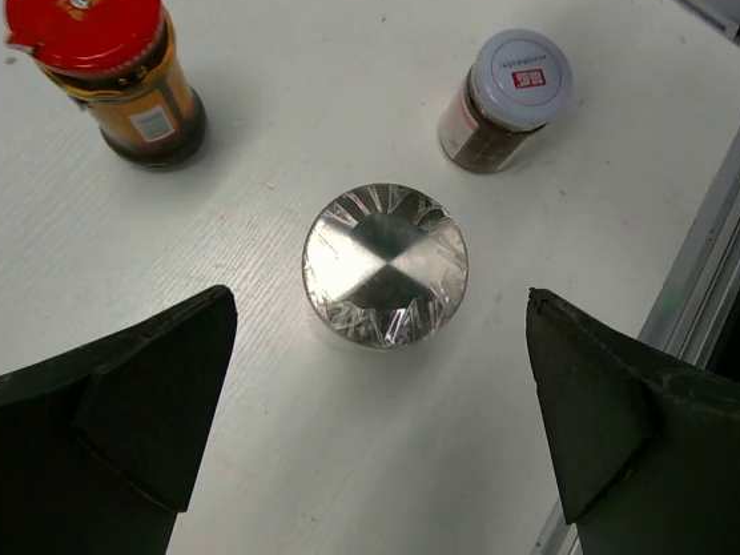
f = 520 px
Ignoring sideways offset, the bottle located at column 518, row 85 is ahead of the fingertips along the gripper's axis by 186 millimetres.
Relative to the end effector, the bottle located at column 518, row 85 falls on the right.
